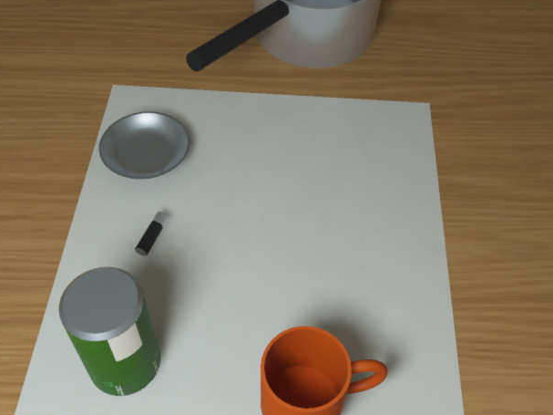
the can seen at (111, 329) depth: 51cm.
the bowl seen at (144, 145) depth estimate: 78cm.
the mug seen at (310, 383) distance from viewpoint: 61cm.
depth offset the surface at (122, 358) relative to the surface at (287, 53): -32cm.
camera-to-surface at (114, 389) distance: 59cm.
